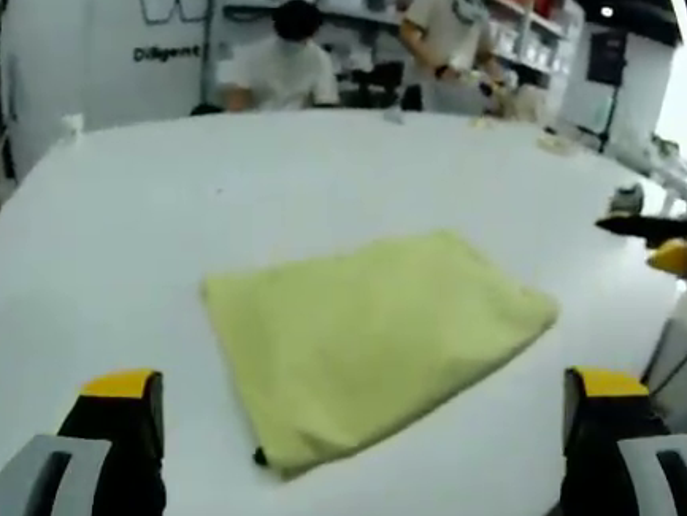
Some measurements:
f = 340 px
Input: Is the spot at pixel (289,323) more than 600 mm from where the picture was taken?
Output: No
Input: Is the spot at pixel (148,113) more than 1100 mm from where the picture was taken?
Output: Yes
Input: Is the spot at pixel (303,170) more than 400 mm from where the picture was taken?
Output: Yes
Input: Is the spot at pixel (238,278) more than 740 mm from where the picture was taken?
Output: No
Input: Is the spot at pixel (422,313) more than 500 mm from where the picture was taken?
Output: No
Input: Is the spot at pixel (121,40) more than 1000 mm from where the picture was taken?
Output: Yes
